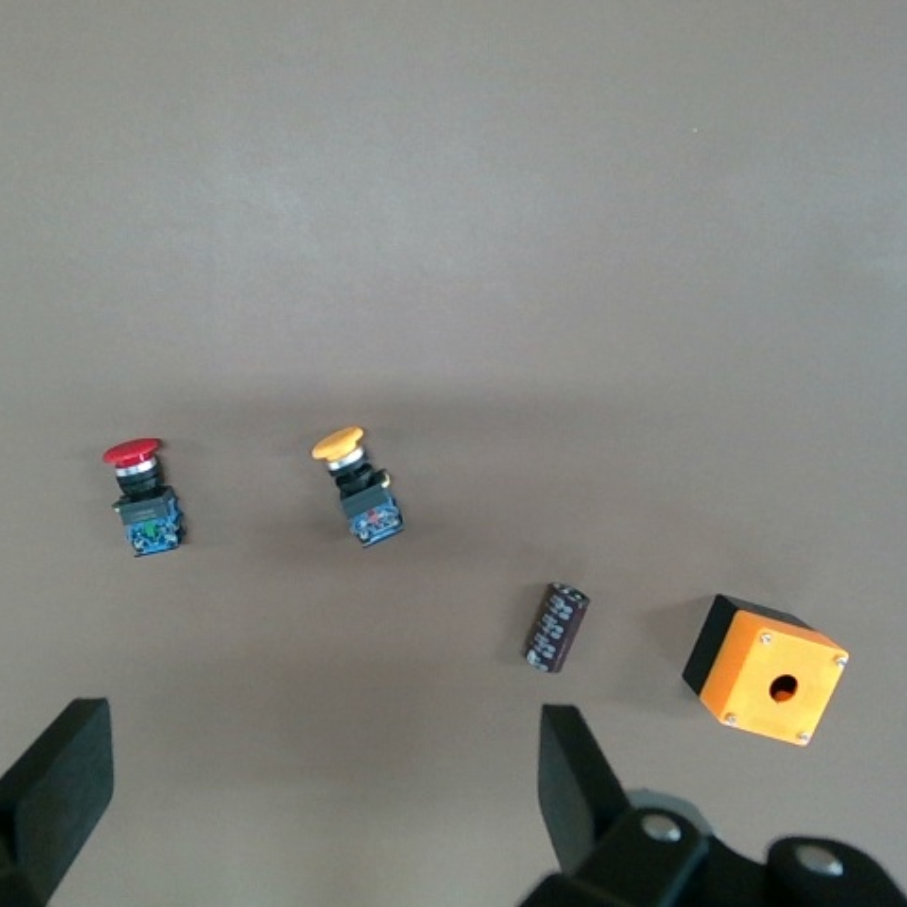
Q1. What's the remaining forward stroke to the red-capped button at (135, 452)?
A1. 13.4 inches

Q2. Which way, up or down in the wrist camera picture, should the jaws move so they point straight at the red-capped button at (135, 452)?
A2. up

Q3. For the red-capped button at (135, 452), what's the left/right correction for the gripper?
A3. left: 6.0 inches

